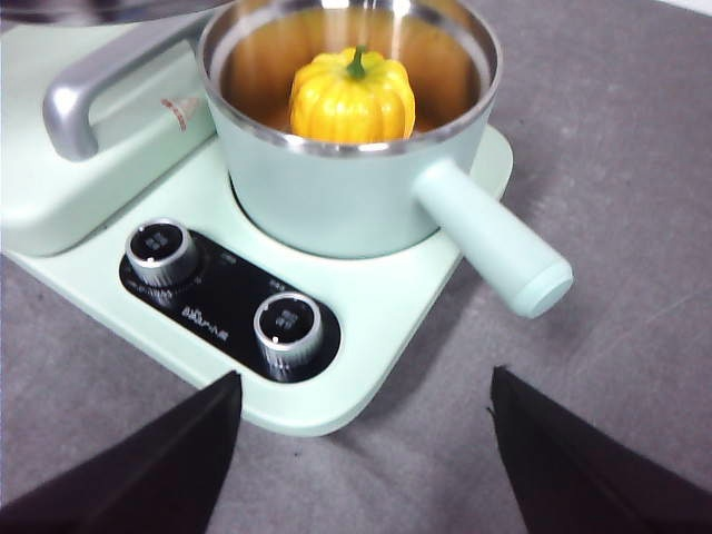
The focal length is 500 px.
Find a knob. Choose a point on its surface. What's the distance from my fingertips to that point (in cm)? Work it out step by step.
Where the fingertips would meet: at (368, 385), depth ≈ 12.3 cm
Knob: at (161, 253), depth ≈ 26.4 cm
Forward = object depth − fingertip depth = 26.4 − 12.3 = 14.1 cm
Right of the fingertips ≈ -10.8 cm
Down from the fingertips ≈ -3.6 cm
Total distance = √(forward² + right² + down²) = √(14.1² + (-10.8)² + (-3.6)²) = 18.1 cm
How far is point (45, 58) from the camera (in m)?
0.332
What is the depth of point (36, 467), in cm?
27.2
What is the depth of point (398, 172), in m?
0.238
